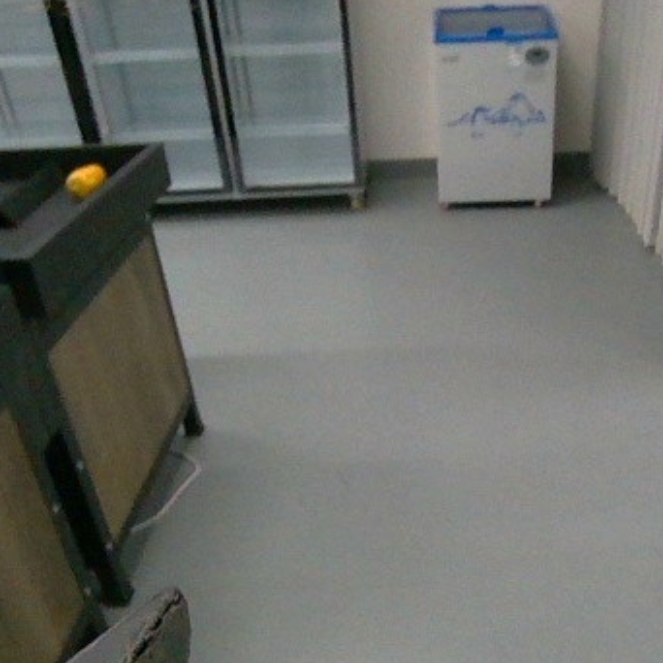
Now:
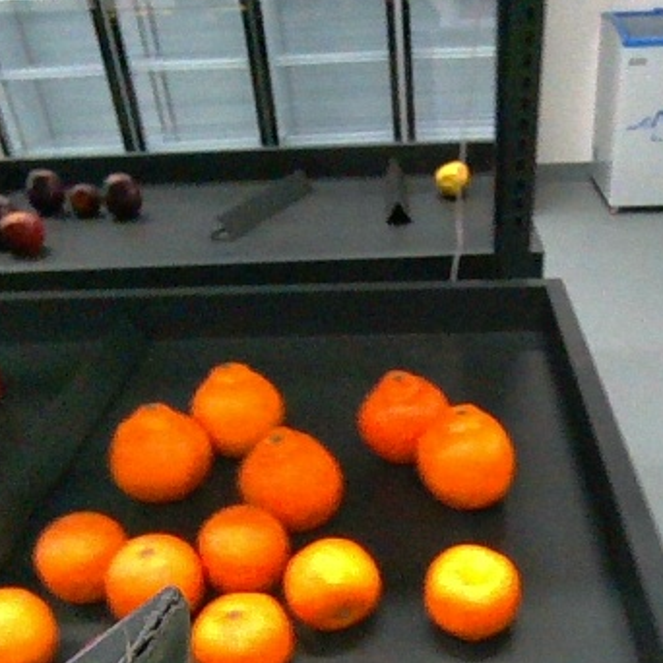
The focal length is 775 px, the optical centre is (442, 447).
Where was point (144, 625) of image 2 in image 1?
on the gripper
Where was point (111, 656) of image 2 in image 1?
on the gripper
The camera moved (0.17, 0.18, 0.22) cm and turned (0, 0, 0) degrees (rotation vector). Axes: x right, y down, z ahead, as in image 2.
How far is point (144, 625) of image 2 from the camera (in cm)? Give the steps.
Same point in image 1: it moves with the camera, so can't triangulate
Depth ≈ 8.9 cm
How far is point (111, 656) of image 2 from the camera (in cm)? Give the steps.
Same point in image 1: it moves with the camera, so can't triangulate
Depth ≈ 8.3 cm
